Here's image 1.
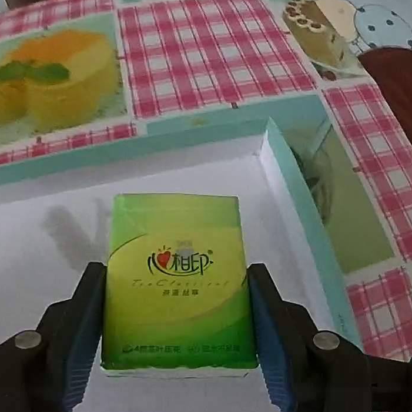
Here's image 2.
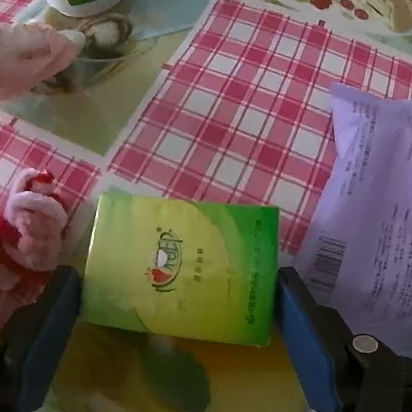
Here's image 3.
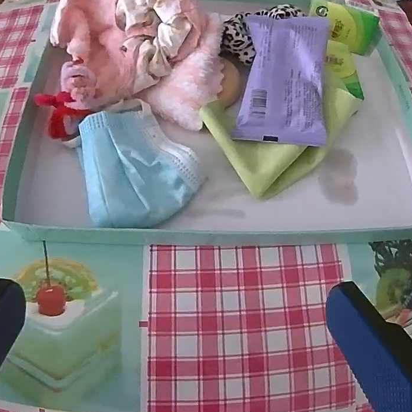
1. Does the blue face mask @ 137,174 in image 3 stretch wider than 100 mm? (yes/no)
No.
